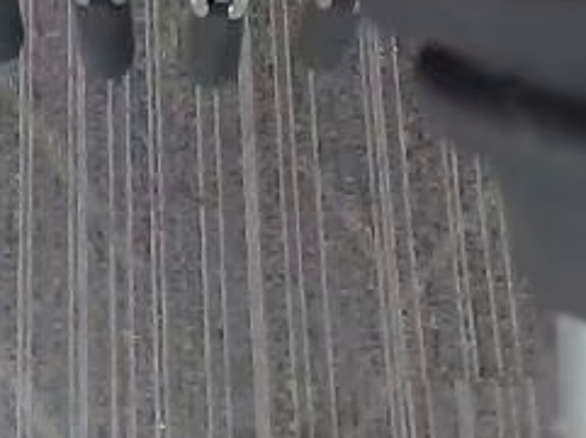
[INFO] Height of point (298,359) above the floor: 0.0 cm
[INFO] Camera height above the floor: 63.7 cm
